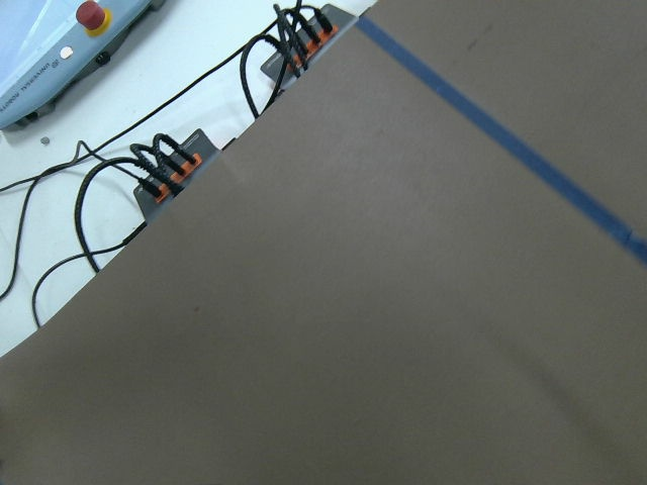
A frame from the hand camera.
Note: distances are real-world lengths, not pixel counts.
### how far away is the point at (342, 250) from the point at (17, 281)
approximately 40.8 cm

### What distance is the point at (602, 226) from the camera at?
approximately 25.6 cm

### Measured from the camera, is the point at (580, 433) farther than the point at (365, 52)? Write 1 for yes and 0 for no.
0

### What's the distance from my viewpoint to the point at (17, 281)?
approximately 50.8 cm

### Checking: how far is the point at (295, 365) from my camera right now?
approximately 28.3 cm

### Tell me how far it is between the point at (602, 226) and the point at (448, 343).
approximately 10.5 cm

